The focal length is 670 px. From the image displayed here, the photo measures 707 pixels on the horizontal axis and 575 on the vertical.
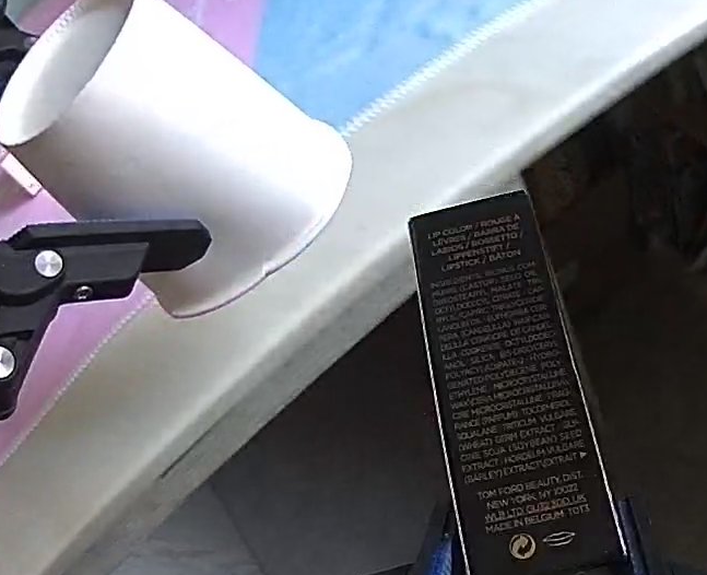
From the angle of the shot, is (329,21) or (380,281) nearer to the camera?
(380,281)

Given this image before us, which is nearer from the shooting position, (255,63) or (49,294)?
(49,294)

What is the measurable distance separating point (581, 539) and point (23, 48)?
194 millimetres

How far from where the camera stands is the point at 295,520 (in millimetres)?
1036

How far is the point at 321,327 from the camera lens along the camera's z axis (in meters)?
0.271

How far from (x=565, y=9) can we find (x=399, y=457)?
2.687ft

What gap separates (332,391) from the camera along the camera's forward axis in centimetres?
111.7

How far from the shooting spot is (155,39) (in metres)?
0.148

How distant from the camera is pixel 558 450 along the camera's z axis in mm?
102

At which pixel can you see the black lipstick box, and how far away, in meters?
(519,399), 0.109 meters

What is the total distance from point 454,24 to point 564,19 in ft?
0.185

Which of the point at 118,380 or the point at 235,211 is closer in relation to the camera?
the point at 235,211

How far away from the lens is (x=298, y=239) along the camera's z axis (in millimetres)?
204

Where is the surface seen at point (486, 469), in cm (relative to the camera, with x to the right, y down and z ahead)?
(2.1, 2.9, 10.4)

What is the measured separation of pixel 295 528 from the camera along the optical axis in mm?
1030

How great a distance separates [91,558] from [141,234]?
0.636 feet

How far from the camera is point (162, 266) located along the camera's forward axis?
17.5 centimetres

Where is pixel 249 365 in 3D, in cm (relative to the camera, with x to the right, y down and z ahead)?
(-4.3, 3.0, 26.9)
